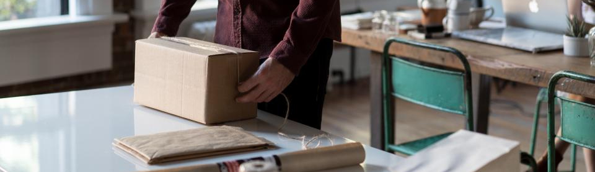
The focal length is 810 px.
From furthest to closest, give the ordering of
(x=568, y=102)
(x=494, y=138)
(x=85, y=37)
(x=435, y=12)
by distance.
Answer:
(x=85, y=37)
(x=435, y=12)
(x=568, y=102)
(x=494, y=138)

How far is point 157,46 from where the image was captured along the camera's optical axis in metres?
1.72

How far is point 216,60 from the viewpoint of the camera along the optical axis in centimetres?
159

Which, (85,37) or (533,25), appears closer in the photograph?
(533,25)

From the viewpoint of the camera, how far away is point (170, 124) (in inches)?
65.3

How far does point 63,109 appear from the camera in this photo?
179 centimetres

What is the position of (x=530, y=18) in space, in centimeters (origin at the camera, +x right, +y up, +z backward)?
(87, 25, -304)

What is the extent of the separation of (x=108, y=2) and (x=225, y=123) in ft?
7.93

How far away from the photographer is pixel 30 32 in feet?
12.0

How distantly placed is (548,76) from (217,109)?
44.2 inches

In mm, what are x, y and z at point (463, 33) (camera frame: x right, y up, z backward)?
(599, 190, -2920)

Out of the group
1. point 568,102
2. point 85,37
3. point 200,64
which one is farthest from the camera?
point 85,37

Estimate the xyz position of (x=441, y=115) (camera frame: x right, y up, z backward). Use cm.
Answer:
(83, -17, -465)

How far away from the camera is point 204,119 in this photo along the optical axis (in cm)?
163

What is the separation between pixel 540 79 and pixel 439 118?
223 centimetres

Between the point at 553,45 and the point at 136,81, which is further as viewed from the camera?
the point at 553,45

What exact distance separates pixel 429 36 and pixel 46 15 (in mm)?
1886

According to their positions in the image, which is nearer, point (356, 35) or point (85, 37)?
point (356, 35)

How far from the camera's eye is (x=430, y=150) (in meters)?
1.30

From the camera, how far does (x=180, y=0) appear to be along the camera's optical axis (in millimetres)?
2162

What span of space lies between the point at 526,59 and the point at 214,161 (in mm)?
1421

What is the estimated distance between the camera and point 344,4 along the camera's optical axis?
5.06 m

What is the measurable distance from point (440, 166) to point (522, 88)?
433 cm
